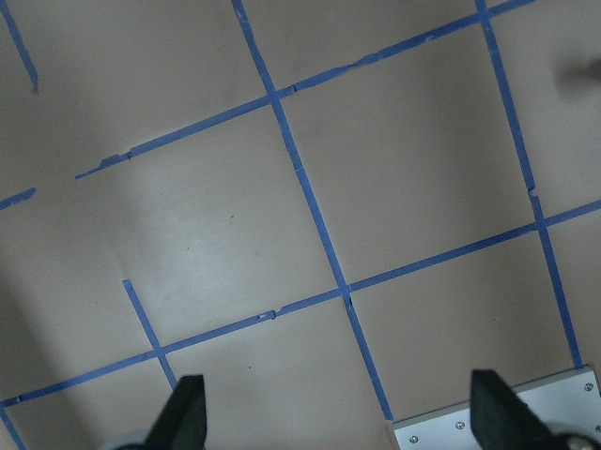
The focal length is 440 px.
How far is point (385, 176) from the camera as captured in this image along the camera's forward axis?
498 millimetres

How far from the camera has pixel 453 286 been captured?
0.522 metres

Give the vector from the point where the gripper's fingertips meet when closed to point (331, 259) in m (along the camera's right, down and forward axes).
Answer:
(0.022, -0.017, 0.361)

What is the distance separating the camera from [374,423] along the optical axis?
0.565m

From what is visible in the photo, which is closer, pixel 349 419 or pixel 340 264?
pixel 340 264

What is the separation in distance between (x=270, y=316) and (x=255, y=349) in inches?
1.94

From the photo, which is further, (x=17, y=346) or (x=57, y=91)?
(x=17, y=346)

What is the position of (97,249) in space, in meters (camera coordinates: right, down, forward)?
(-0.249, 0.030, 0.530)

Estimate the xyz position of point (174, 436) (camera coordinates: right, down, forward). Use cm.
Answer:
(-3.3, 5.4, 11.2)

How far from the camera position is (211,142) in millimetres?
498

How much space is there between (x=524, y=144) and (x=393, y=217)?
0.535ft

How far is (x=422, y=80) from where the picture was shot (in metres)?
0.475

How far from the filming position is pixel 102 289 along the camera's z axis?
0.540 metres

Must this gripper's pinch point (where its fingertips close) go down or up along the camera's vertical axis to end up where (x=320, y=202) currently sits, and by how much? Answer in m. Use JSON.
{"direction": "up", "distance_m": 0.084}

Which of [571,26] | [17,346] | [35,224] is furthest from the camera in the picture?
[17,346]

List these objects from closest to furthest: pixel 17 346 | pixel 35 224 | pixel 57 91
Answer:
1. pixel 57 91
2. pixel 35 224
3. pixel 17 346

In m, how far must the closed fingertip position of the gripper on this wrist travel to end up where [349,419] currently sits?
0.452

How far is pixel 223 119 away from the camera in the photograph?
0.492 metres

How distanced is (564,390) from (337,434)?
0.948 ft

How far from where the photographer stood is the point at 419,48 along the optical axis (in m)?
0.469

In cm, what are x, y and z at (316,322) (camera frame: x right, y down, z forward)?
(1.8, 12.0, 53.8)

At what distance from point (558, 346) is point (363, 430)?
26.4 cm

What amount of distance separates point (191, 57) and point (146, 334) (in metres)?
0.338

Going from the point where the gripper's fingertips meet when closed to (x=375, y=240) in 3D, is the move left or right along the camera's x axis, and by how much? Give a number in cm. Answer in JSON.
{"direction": "right", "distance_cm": 7.4}

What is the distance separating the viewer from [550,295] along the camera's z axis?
20.46 inches

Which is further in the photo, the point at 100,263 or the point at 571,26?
the point at 100,263

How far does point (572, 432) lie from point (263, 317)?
0.416 metres
